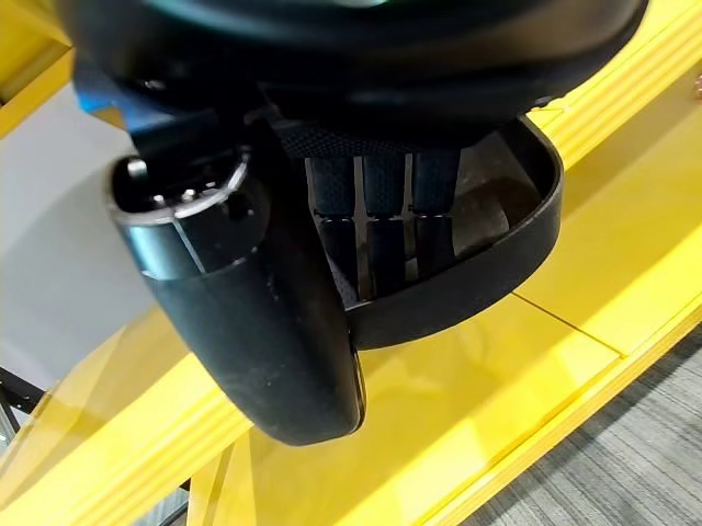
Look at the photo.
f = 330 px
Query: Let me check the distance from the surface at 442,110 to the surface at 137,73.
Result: 0.045 m
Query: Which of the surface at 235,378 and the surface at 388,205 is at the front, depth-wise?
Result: the surface at 235,378
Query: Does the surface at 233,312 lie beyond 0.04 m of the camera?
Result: yes
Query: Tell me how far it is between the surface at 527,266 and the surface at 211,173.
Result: 0.081 m
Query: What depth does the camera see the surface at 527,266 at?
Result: 0.090 m
